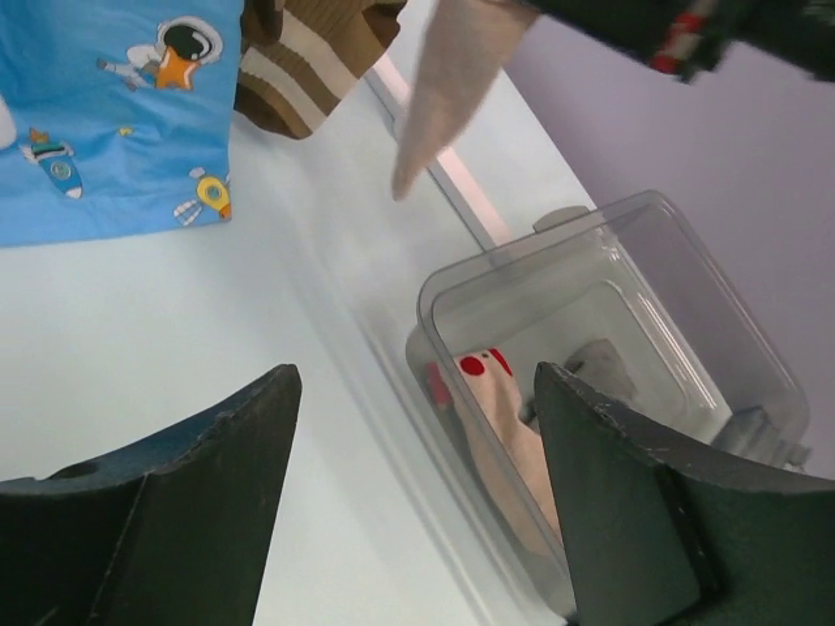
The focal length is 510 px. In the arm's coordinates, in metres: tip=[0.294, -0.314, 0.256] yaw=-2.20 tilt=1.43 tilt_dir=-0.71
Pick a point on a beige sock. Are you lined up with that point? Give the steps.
Beige sock: at (474, 35)
Spot straight below the gripper: (245, 507)
Gap right in the image: about 0.022 m
Gap up in the image: about 0.167 m
Image right, in the arm's axes = (cos(yaw), sin(yaw)) = (cos(-2.20), sin(-2.20)) = (-0.589, -0.808)
Image up, in the arm's axes = (-sin(yaw), cos(yaw)) = (0.808, -0.589)
Move = gap right * image right + gap up * image up = 0.022 * (-0.589, -0.808) + 0.167 * (0.808, -0.589) = (0.122, -0.116) m
New position = tip + move = (0.294, -0.314) + (0.122, -0.116) = (0.416, -0.430) m
Length of the move = sqrt(0.122^2 + (-0.116)^2) = 0.168 m
Lined up (within 0.02 m)? 0.168 >= 0.02, so no
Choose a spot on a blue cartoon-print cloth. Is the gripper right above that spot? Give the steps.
Blue cartoon-print cloth: at (118, 88)
Spot straight below the gripper: (245, 507)
Gap right in the image: about -0.137 m
Gap up in the image: about 0.231 m
Image right, in the arm's axes = (cos(yaw), sin(yaw)) = (cos(-2.20), sin(-2.20)) = (-0.589, -0.808)
Image up, in the arm's axes = (-sin(yaw), cos(yaw)) = (0.808, -0.589)
Move = gap right * image right + gap up * image up = -0.137 * (-0.589, -0.808) + 0.231 * (0.808, -0.589) = (0.267, -0.025) m
New position = tip + move = (0.294, -0.314) + (0.267, -0.025) = (0.561, -0.339) m
Length of the move = sqrt(0.267^2 + (-0.025)^2) = 0.268 m
Lined up (within 0.02 m)? 0.268 >= 0.02, so no
